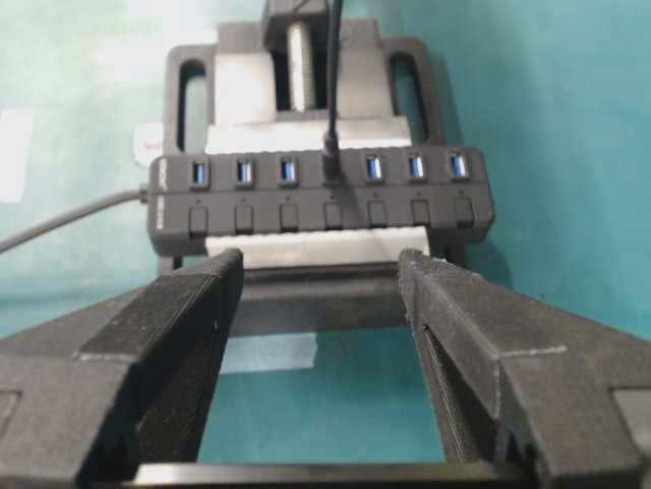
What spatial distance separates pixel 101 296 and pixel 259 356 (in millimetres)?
90

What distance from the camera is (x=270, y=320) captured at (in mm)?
319

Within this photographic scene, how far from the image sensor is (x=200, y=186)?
12.08 inches

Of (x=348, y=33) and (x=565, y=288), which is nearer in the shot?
(x=565, y=288)

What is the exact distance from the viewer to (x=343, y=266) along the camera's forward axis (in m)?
0.30

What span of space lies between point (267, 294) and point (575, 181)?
204 mm

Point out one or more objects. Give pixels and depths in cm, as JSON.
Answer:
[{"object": "fixed hub", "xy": [319, 219], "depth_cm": 30.6}]

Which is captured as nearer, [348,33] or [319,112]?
[319,112]

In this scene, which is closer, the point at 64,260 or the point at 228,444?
the point at 228,444

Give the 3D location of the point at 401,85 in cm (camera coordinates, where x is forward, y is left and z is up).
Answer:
(41.6, -5.0, 10.6)

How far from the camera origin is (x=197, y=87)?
408 mm

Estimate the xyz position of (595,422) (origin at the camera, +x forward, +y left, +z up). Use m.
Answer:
(0.074, -0.031, -0.019)

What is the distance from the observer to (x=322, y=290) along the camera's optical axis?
0.984 ft

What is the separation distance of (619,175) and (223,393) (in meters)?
0.26

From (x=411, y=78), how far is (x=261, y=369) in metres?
0.21

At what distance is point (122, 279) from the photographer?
350 millimetres

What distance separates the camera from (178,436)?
0.401 feet

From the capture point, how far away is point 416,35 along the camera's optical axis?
432mm
